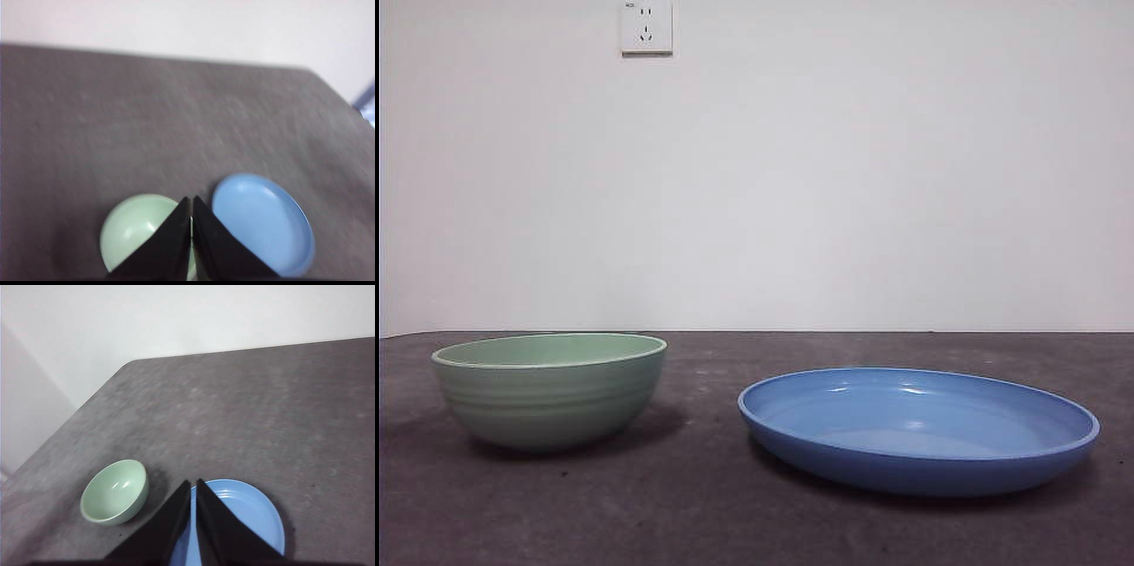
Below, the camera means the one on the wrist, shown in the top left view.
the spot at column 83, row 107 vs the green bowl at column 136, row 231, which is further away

The spot at column 83, row 107 sits farther back.

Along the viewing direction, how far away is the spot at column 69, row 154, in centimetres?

47.3 cm, roughly.

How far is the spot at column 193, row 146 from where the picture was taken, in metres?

Depth: 0.590 m.

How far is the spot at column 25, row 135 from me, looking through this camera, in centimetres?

The spot at column 25, row 135 sits about 46.9 cm away.

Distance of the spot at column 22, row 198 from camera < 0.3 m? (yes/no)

No.

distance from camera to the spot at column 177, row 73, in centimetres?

Approximately 78.2 cm.

